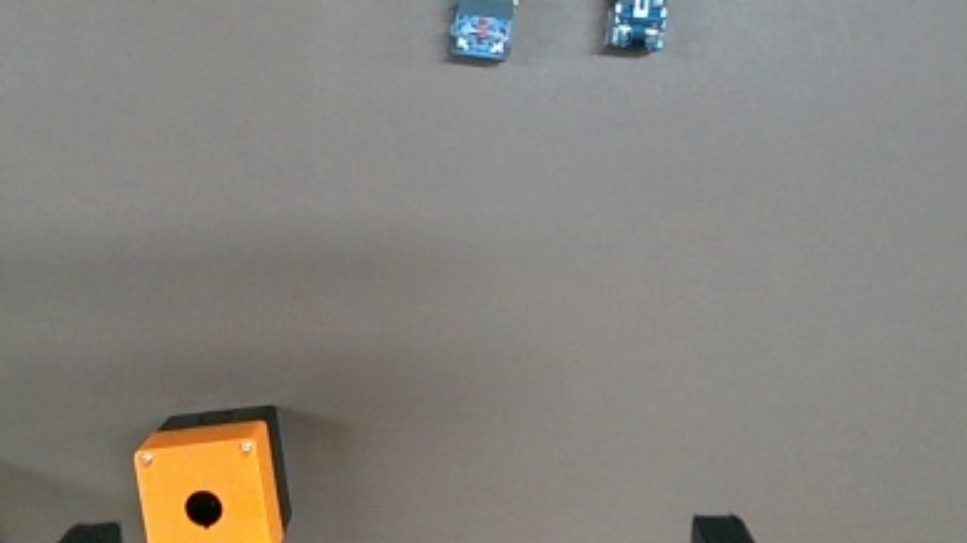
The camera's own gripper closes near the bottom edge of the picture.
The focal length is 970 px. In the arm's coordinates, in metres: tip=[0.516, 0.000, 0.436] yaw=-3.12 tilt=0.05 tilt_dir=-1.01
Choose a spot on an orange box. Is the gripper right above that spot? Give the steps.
Orange box: pixel (213, 491)
Spot straight below the gripper: (465, 228)
Offset right in the picture ≈ -0.146 m
Offset up in the picture ≈ -0.144 m
Picture right, in the arm's axes = (cos(yaw), sin(yaw)) = (cos(-3.12), sin(-3.12)) = (-1.000, -0.022)
Picture up, in the arm's axes = (-sin(yaw), cos(yaw)) = (0.022, -1.000)
Move = offset right × picture right + offset up × picture up = -0.146 × (-1.000, -0.022) + (-0.144) × (0.022, -1.000) = (0.143, 0.147) m
Goal = tip + move = (0.516, 0.000) + (0.143, 0.147) = (0.659, 0.147) m
Distance to move = √(0.143² + 0.147²) = 0.205 m
Lined up (within 0.02 m)? 0.205 ≥ 0.02, so no
